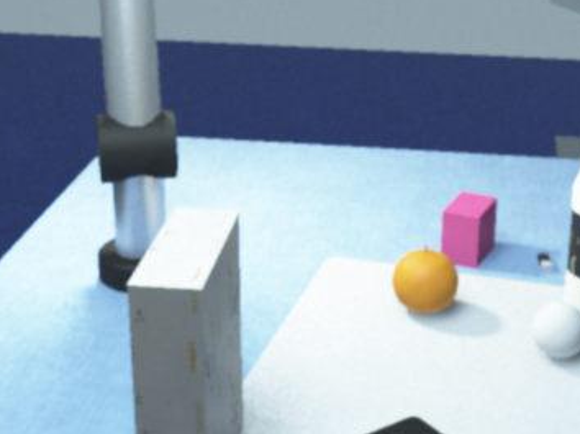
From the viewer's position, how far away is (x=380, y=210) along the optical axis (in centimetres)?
159.1

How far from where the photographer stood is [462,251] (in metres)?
1.425

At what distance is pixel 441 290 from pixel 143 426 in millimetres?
437

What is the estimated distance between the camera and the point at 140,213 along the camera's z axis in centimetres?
135.6

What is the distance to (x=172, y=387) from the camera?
0.942 m

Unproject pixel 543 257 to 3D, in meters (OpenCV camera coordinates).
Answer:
(0.302, 0.049, 1.428)

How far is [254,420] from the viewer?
1135 millimetres

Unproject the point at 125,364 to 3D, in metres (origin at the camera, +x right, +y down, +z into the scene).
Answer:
(-0.165, 0.148, 1.233)

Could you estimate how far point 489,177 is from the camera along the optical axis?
1.698 m

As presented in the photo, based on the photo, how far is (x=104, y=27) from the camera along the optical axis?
1.321 m

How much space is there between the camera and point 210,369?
3.136 ft

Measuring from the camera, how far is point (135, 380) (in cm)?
94.5

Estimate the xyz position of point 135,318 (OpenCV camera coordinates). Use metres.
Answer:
(-0.116, 0.076, 0.923)
